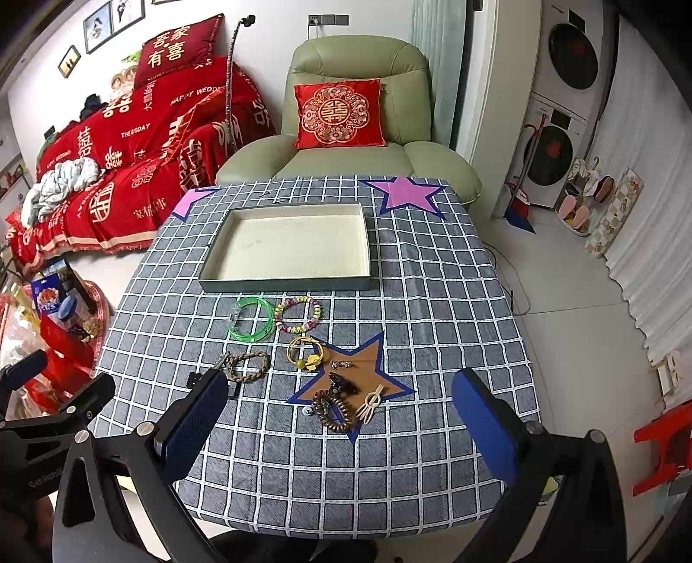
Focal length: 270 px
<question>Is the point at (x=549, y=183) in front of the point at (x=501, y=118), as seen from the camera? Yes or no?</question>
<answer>No.</answer>
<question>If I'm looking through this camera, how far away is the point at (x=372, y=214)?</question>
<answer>Roughly 55.4 cm.</answer>
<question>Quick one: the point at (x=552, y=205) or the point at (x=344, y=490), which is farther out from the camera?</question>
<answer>The point at (x=552, y=205).</answer>
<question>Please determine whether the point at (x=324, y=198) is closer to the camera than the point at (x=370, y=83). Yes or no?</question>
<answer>Yes.</answer>
